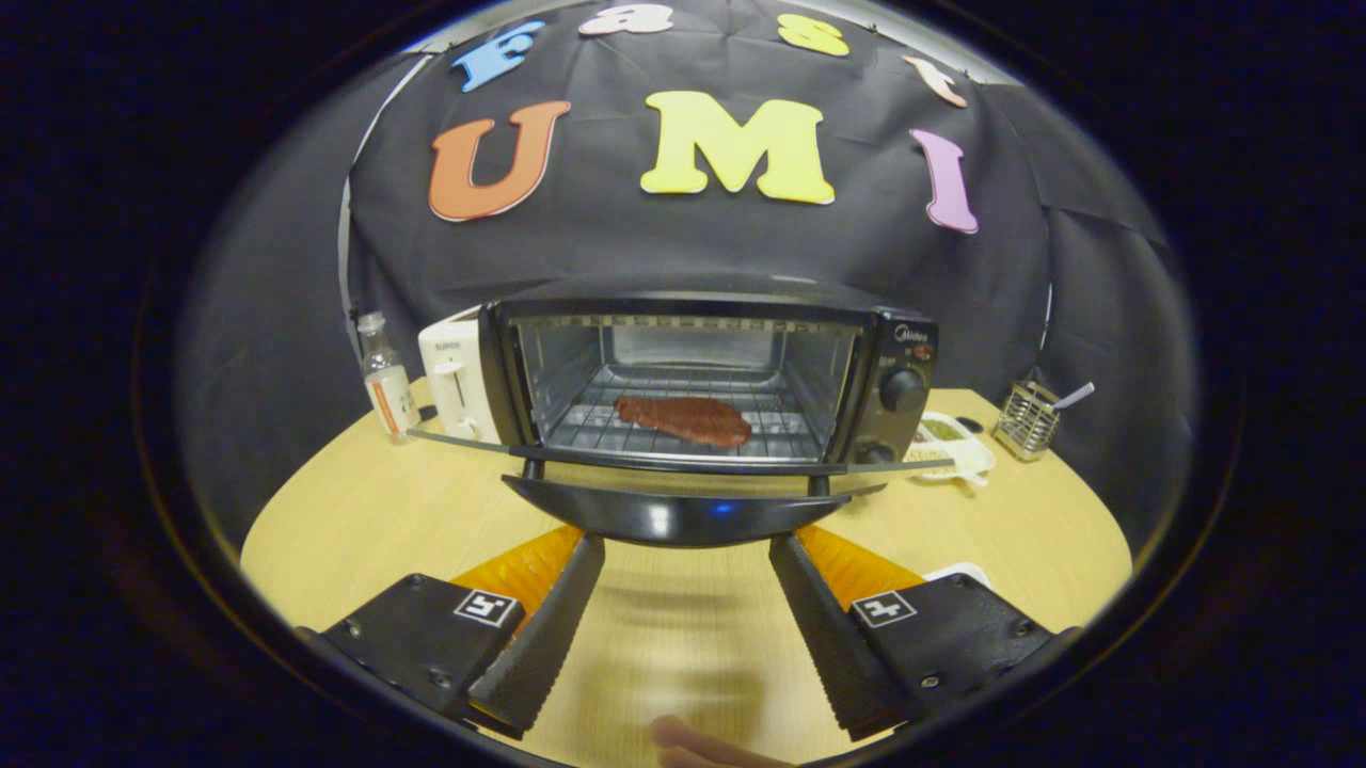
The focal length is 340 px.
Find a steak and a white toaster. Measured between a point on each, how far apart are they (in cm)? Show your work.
Steak: pixel (683, 420), depth ≈ 30.4 cm
White toaster: pixel (458, 385), depth ≈ 30.2 cm
Offset in the image plane ≈ 24.2 cm
Depth offset = 30.4 − 30.2 = 0.2 cm
Distance = √(offset in the image plane² + depth offset²) = √(24.2² + 0.2²) = 24.2 cm
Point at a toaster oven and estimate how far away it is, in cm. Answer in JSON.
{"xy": [705, 373], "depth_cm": 45.4}
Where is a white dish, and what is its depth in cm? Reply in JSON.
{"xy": [956, 449], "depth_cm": 33.3}
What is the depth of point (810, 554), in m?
0.106
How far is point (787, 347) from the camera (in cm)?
43.9
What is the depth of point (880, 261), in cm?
54.4
